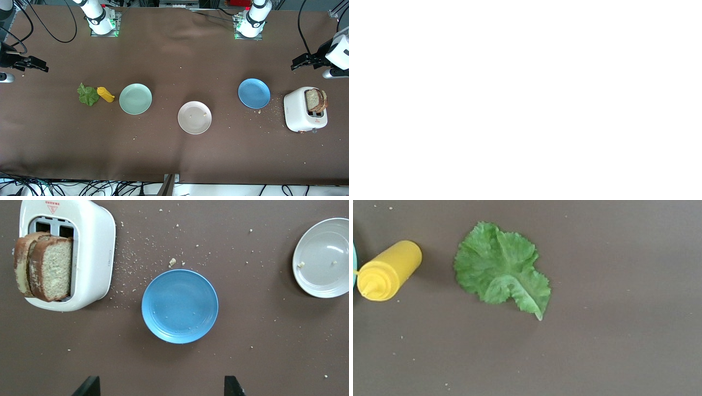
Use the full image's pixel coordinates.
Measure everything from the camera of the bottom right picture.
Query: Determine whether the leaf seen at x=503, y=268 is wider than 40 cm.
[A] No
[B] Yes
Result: A
